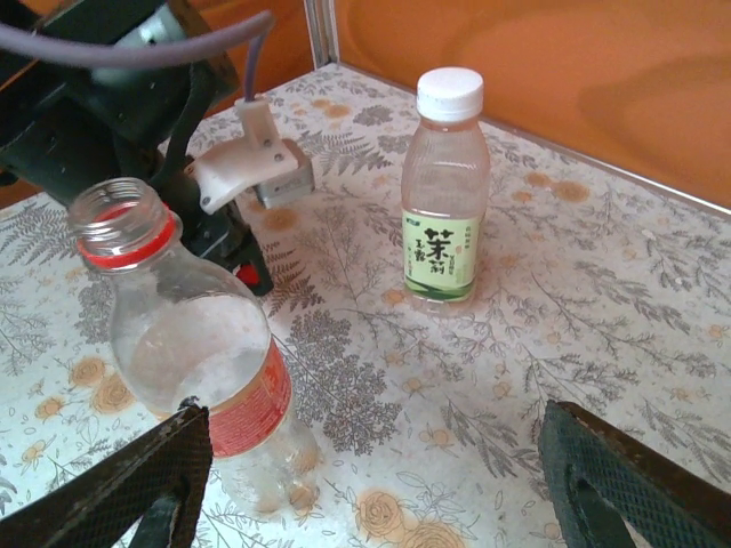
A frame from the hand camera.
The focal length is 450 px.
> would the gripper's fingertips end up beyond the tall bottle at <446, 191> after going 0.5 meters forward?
yes
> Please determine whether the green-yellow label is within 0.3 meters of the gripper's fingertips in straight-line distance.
yes
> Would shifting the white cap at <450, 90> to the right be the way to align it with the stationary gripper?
no
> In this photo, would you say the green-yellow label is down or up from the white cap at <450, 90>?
down
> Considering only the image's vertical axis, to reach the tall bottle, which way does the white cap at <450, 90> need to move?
down
